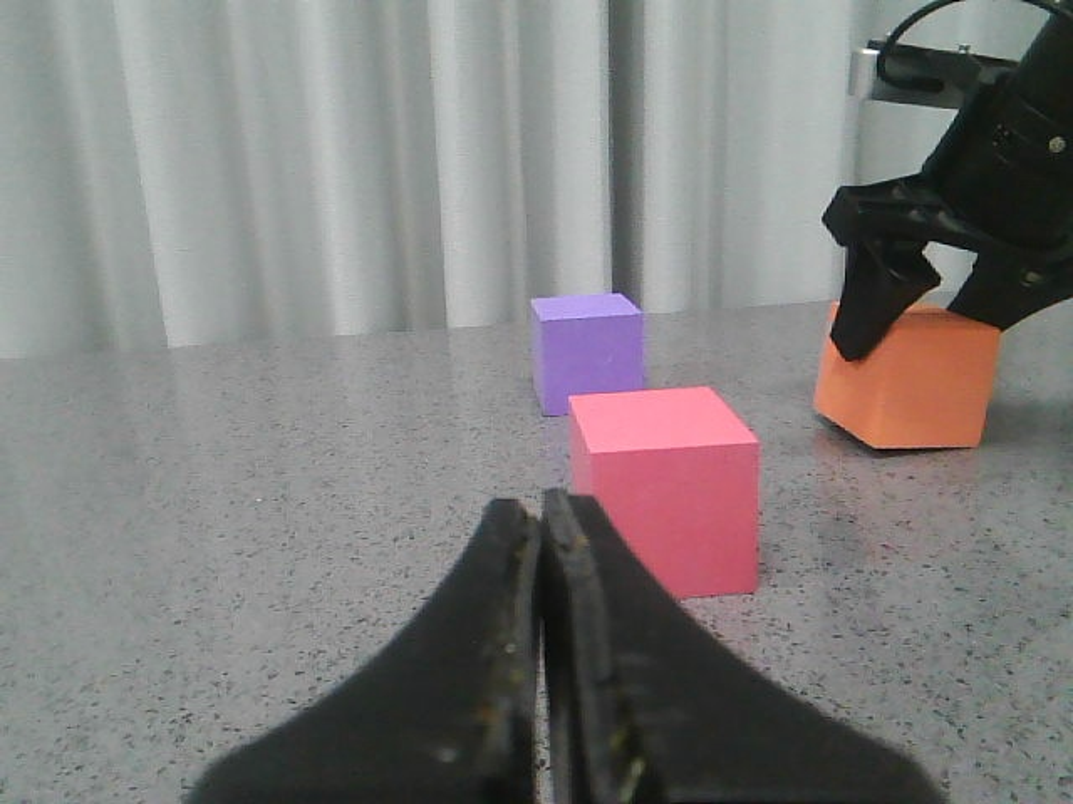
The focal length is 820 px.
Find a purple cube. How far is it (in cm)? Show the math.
Location: (587, 335)
Endpoints: (534, 357), (641, 350)
Apparent size = sqrt((641 - 534)^2 + (357 - 350)^2) = 107 px
Actual size ≈ 6.4 cm
Depth = focal length * actual size / apparent size = 820 * 6.4 / 107 = 49.0 cm
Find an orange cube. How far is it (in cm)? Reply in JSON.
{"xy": [917, 392], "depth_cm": 40.3}
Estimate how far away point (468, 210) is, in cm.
68.6
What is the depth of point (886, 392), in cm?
40.1
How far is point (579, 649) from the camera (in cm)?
8.1
